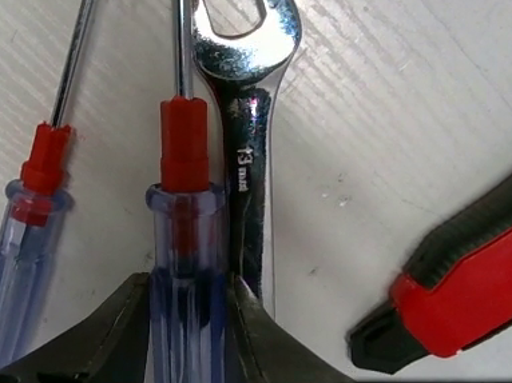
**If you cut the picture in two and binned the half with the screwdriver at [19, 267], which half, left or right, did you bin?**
left

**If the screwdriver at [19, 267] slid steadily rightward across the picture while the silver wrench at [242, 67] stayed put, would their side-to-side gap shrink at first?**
yes

